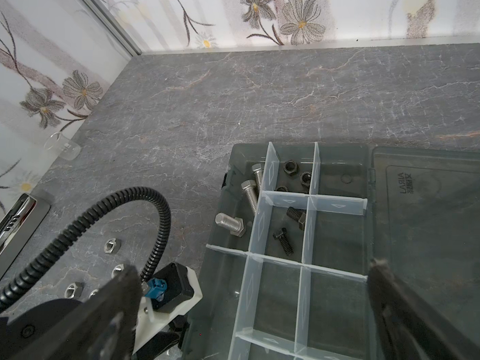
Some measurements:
Q: Is the black screw located at (280, 236) farther right than the robot hand? Return a boolean.
A: True
Q: quick one: does the dark threaded screw located at (293, 213) have to move left or right to line up with the gripper?
A: Left
Q: If the gripper travels 42 centimeters the way it's pointing, do its fingertips stop short of the point level with the dark threaded screw located at (293, 213)? Return a boolean.
A: False
